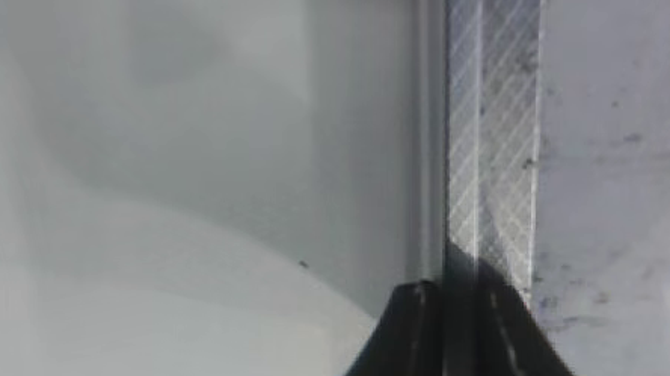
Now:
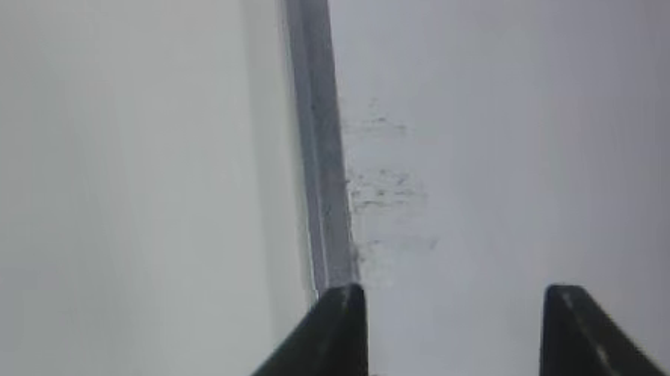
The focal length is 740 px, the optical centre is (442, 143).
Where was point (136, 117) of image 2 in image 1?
[57, 99]
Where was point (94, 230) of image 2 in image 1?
out of view
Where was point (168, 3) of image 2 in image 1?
out of view
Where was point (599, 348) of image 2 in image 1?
on the gripper
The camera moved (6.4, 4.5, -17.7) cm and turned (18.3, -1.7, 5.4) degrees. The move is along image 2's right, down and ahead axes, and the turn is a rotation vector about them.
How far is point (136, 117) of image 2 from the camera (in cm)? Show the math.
Same point in image 1: (57, 99)
Lens distortion: small
Without the rotation = (57, 99) rotated by (-18.3, 1.7, -5.4) degrees = (79, 376)
Parallax in y = 376 - 117 = 259 px
Pixels from centre = 376 - 143 = 233 px
Depth = (focal length * move down - pixels from centre * move ahead) / parallax = (740 * 4.5 - 233 * (-17.7)) / 259 = (3330 - (-4124.1)) / 259 = 7454.1 / 259 = 28.8 cm
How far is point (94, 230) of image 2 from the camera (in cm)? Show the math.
Same point in image 1: out of view, so can't triangulate
Depth by eye: about 28.2 cm
